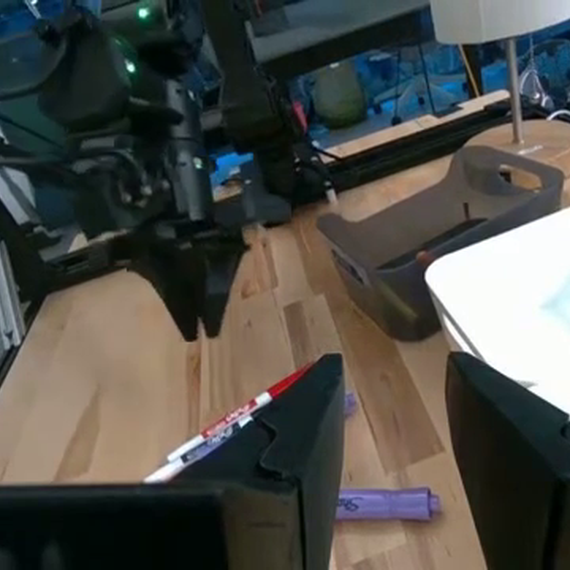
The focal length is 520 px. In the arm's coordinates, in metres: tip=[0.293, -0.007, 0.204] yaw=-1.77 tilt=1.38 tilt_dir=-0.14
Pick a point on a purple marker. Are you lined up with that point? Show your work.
Purple marker: pixel (364, 504)
Spot straight below the gripper: below the image
Gap right in the image ≈ -0.062 m
Gap up in the image ≈ 0.112 m
Image right, in the arm's axes = (cos(yaw), sin(yaw)) = (cos(-1.77), sin(-1.77)) = (-0.198, -0.980)
Image up, in the arm's axes = (-sin(yaw), cos(yaw)) = (0.980, -0.198)
Move = gap right × image right + gap up × image up = -0.062 × (-0.198, -0.980) + 0.112 × (0.980, -0.198) = (0.122, 0.039) m
New position = tip + move = (0.293, -0.007) + (0.122, 0.039) = (0.415, 0.032) m
Length of the move = √(0.122² + 0.039²) = 0.128 m
Lined up (within 0.02 m)? 0.128 ≥ 0.02, so no
